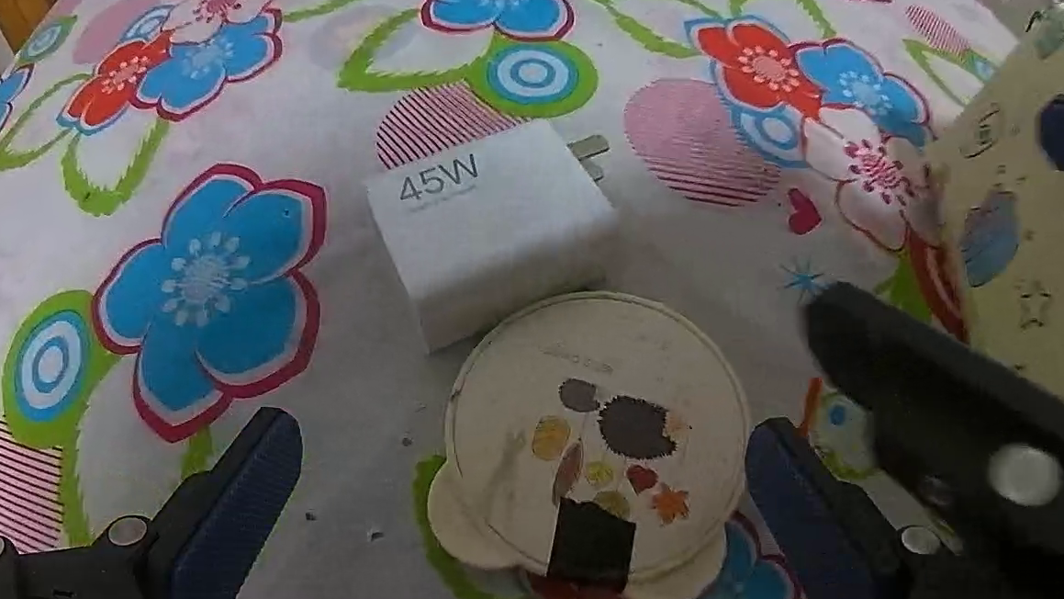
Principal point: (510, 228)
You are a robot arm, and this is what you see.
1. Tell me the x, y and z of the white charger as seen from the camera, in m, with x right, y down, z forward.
(-0.006, -0.007, 0.137)
